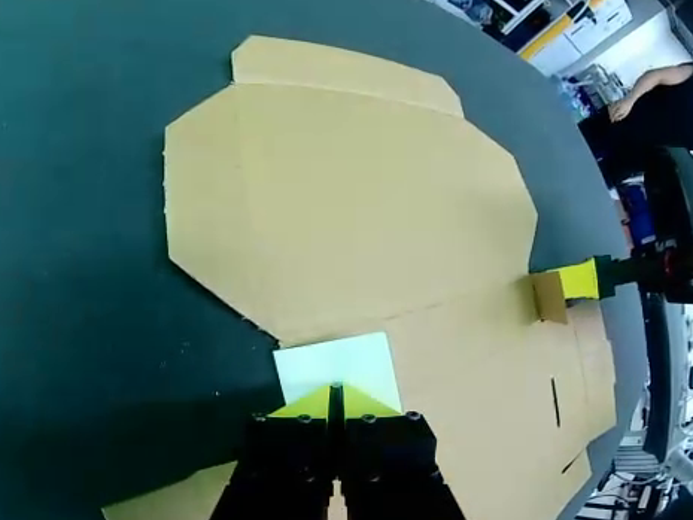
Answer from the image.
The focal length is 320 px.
how far between the spot at pixel (447, 419) and the spot at pixel (441, 277)
Report lengths in cm.
It comes to 7.5cm.
depth check: the spot at pixel (447, 419) vs the spot at pixel (534, 51), which is farther
Farther: the spot at pixel (534, 51)
What depth does the camera see the spot at pixel (191, 210) at in cm?
That's 11.5cm.
depth of the spot at pixel (170, 406)
Report lengths in cm.
Roughly 9.2cm.
Give the depth of the spot at pixel (441, 277) relative to the camera. Report lengths in cm.
Roughly 16.2cm.
Which is nearer to the camera, would you say: the spot at pixel (134, 45) or the spot at pixel (525, 422)?
It's the spot at pixel (134, 45).
How far is the spot at pixel (134, 45) to the spot at pixel (191, 210) in cm?
Roughly 13.2cm.
Please compute the straight-line distance between the spot at pixel (534, 51) and the spot at pixel (525, 422). Report lengths in cm.
I'd say 98.5cm.
